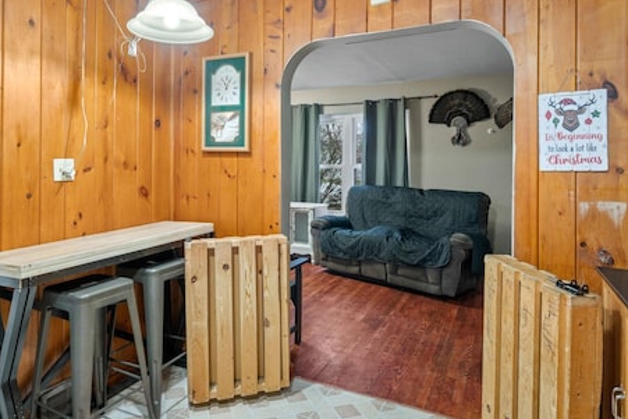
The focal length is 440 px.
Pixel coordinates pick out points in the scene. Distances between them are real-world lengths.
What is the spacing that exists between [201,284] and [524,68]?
1745 millimetres

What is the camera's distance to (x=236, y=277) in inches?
86.9

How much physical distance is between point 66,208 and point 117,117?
57 cm

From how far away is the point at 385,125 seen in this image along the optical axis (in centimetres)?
556

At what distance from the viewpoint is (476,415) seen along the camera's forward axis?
88.8 inches

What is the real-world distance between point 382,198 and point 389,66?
147cm

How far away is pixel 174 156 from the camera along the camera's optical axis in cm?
265

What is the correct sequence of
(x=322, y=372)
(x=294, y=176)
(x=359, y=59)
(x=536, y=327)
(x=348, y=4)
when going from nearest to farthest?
(x=536, y=327) → (x=348, y=4) → (x=322, y=372) → (x=359, y=59) → (x=294, y=176)

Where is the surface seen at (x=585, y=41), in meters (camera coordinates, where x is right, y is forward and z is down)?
(1.07, 1.84, -0.68)

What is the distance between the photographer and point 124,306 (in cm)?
240

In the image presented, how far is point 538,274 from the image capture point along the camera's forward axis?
1665 millimetres

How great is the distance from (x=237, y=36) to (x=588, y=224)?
76.2 inches

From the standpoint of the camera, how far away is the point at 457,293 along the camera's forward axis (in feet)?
14.1

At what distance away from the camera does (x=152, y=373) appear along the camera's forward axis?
6.58ft

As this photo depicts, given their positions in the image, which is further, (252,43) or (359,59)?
(359,59)

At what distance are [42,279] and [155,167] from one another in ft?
3.68

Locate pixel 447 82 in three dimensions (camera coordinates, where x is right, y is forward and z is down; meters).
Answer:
(1.58, 5.37, -1.53)

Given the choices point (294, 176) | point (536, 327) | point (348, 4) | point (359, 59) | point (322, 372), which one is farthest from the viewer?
point (294, 176)

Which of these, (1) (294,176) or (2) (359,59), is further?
(1) (294,176)

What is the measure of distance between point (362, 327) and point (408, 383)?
889mm

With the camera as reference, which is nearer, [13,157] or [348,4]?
[13,157]

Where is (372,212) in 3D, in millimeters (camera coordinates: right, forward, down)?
(654, 5155, 21)

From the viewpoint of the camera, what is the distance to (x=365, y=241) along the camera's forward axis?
4.66 m
